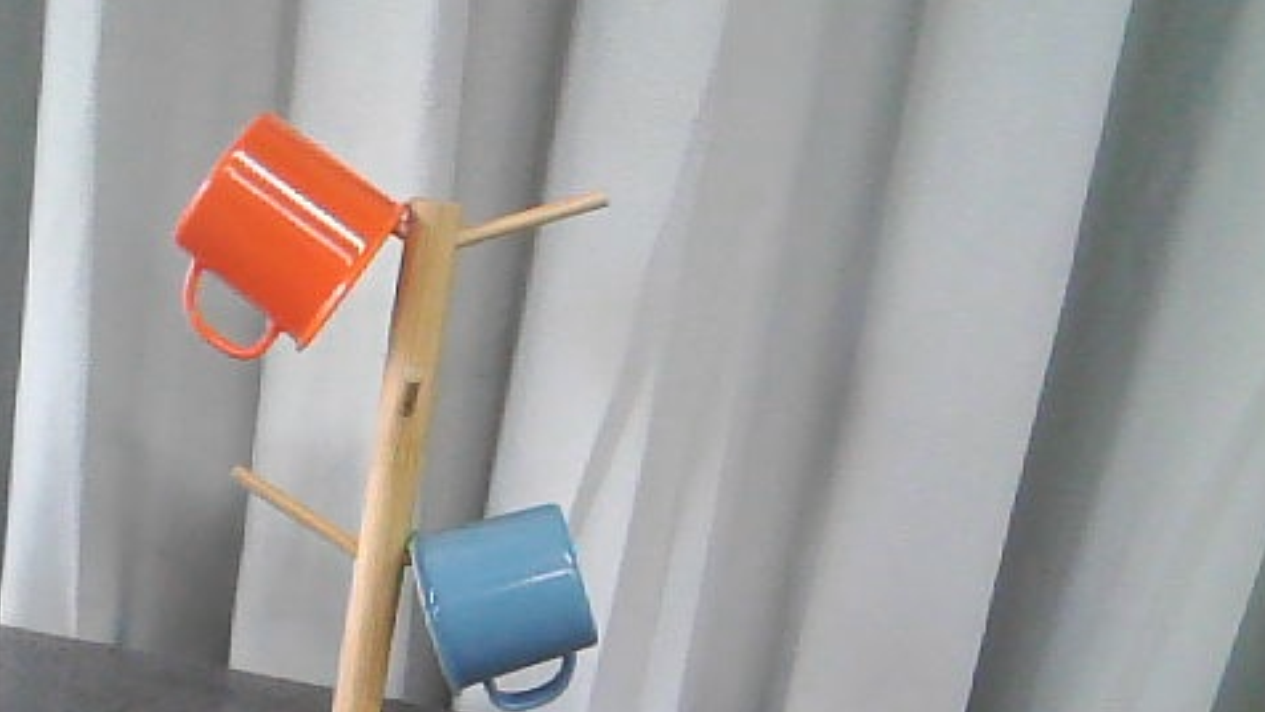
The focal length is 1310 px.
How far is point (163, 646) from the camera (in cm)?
78.3
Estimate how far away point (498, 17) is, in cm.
64.7
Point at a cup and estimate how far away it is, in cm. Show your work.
Location: (498, 583)
Edge pixels: (431, 631), (582, 591)
Size in the image = sqrt((582 - 431)^2 + (631 - 591)^2) = 156 px
Real size ≈ 6.6 cm
Depth = focal length * real size / size in the image = 1310 * 6.6 / 156 = 55.4 cm
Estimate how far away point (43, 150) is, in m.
0.666
